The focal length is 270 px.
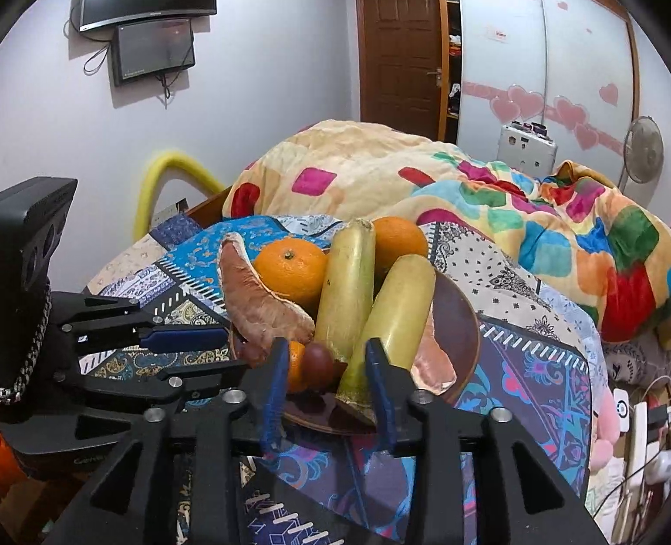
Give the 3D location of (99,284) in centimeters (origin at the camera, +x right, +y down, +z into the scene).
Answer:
(-48.5, 1.9, 39.5)

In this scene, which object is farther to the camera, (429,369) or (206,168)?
(206,168)

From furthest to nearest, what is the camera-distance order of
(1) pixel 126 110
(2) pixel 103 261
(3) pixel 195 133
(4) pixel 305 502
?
(3) pixel 195 133
(2) pixel 103 261
(1) pixel 126 110
(4) pixel 305 502

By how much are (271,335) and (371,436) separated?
94 millimetres

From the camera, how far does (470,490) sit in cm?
10.8

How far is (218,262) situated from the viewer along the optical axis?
0.196m

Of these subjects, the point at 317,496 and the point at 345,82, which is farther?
the point at 345,82

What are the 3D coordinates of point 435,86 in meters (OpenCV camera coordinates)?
(0.916, -1.680, 1.880)

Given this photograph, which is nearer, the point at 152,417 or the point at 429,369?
the point at 152,417

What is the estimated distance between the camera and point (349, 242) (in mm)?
195

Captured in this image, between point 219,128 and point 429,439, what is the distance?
62.39 inches

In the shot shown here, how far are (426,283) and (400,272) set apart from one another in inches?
0.72

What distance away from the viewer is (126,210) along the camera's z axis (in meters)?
0.917

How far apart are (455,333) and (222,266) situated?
18.6cm

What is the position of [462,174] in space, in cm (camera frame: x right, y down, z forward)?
(37.5, -29.0, 69.3)

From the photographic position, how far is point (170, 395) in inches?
3.70

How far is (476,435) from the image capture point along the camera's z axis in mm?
60

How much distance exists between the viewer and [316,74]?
1773 millimetres

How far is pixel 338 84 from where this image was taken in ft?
6.842

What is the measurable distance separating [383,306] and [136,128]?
1291 mm

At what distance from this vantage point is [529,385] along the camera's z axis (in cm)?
16.0

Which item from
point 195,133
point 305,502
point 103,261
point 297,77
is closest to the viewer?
point 305,502

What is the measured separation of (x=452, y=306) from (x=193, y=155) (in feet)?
4.583
